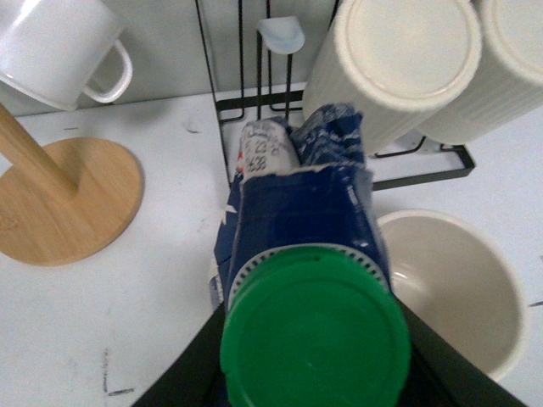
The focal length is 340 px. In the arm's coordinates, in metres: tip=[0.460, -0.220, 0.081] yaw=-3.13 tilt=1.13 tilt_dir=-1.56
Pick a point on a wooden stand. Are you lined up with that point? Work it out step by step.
Wooden stand: pixel (63, 198)
Spot straight below the gripper: (301, 280)
Error right in the picture ≈ -0.178 m
Error up in the picture ≈ 0.123 m
Picture right, in the arm's axes = (cos(yaw), sin(yaw)) = (cos(-3.13), sin(-3.13)) = (-1.000, -0.012)
Picture up, in the arm's axes = (-sin(yaw), cos(yaw)) = (0.012, -1.000)
Move = error right × picture right + error up × picture up = -0.178 × (-1.000, -0.012) + 0.123 × (0.012, -1.000) = (0.179, -0.121) m
Target = tip + move = (0.460, -0.220) + (0.179, -0.121) = (0.639, -0.341) m
Length of the move = √(0.179² + (-0.121)²) = 0.216 m
Lined up (within 0.02 m)? 0.216 ≥ 0.02, so no
